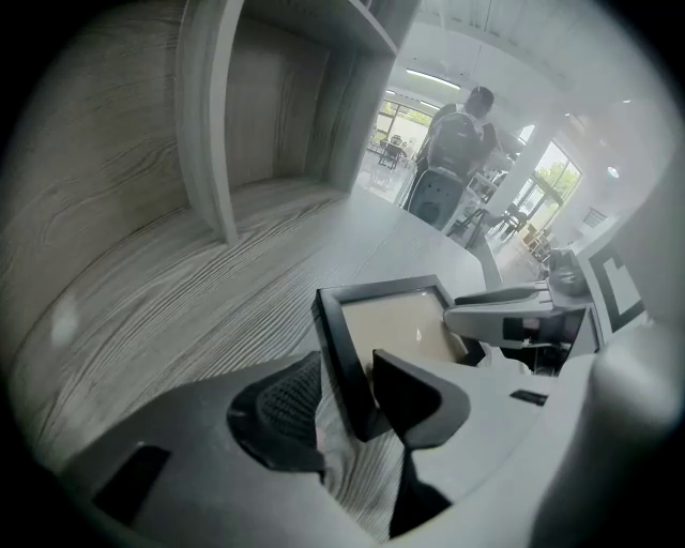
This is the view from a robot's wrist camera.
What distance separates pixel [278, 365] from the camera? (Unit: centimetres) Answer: 7.9 centimetres.
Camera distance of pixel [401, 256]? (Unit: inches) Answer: 8.5 inches.
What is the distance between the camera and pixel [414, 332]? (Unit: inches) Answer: 5.6 inches.
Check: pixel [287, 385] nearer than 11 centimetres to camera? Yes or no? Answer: Yes.
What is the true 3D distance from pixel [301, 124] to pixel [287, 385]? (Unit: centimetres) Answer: 39.0 centimetres.
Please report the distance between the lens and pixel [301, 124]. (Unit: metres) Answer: 0.244 metres.
